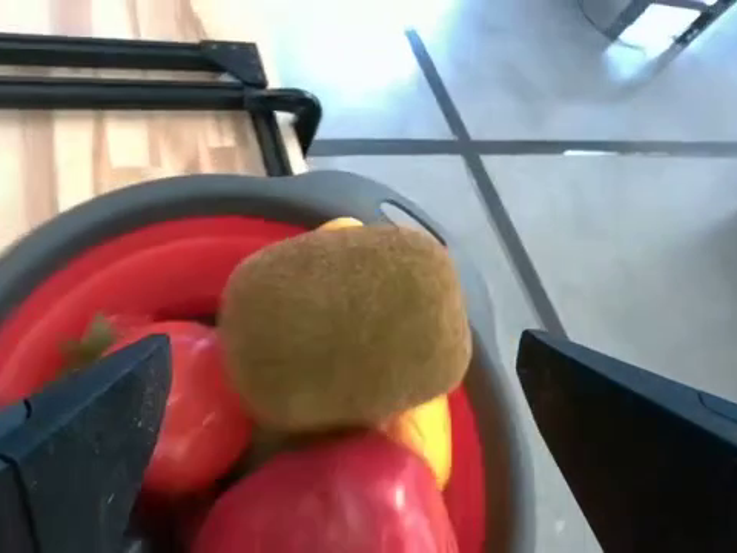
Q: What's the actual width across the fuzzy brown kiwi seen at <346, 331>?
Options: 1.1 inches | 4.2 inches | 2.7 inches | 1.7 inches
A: 2.7 inches
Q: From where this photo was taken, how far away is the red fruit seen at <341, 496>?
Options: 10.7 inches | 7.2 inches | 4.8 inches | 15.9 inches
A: 4.8 inches
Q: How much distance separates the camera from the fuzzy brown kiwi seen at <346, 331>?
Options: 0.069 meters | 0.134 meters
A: 0.134 meters
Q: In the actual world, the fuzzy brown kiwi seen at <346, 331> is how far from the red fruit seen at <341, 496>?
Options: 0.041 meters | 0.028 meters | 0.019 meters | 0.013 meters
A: 0.041 meters
